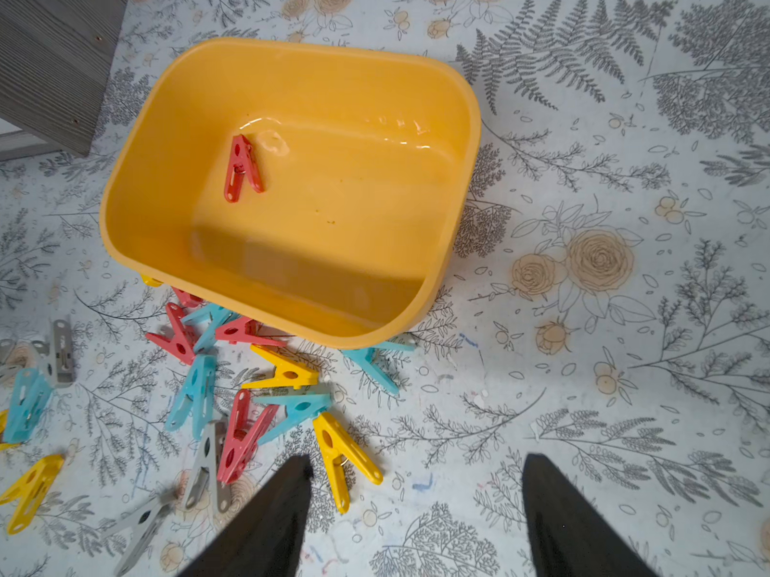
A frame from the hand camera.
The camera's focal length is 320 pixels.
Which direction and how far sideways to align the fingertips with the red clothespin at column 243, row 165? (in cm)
14.7cm left
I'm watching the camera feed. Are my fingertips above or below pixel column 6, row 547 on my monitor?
above
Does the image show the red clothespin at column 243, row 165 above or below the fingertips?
above
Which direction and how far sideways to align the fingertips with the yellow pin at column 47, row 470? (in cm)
29.5cm left
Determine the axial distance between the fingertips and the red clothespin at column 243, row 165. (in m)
approximately 0.222m
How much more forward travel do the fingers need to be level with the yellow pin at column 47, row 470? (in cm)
approximately 10.5cm
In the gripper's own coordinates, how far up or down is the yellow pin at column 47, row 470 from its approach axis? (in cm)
14.7cm down
